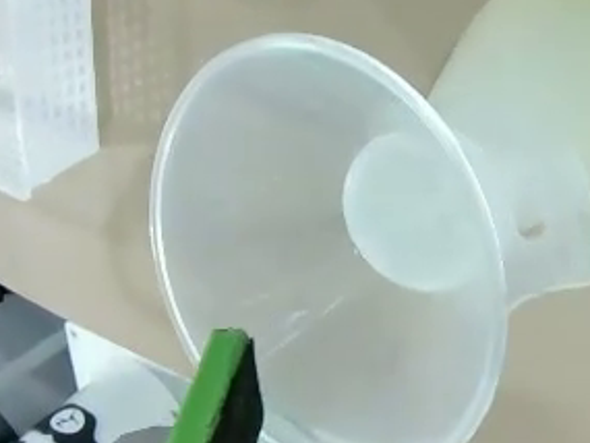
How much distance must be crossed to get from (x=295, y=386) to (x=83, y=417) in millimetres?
610

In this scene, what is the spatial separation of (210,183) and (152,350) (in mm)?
411

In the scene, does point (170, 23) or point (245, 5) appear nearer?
point (245, 5)

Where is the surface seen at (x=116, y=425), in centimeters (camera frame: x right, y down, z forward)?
(-18.7, 20.9, 74.9)

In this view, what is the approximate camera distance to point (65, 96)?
0.48m

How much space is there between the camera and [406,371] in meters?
0.18

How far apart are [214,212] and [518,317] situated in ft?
0.80

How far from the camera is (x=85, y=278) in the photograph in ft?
1.94

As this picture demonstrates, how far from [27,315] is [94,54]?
6.883 ft

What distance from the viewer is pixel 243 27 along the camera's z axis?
1.374ft

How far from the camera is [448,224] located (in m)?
0.19

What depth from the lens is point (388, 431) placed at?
0.563 ft

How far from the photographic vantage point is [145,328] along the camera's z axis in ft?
1.86

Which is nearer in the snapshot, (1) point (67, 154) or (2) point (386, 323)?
(2) point (386, 323)

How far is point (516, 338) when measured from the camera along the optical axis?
1.288ft

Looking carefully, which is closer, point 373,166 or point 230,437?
point 230,437

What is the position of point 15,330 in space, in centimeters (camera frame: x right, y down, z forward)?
(-97.7, 38.7, 249.9)

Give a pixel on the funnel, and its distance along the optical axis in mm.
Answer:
(361, 251), 214 mm
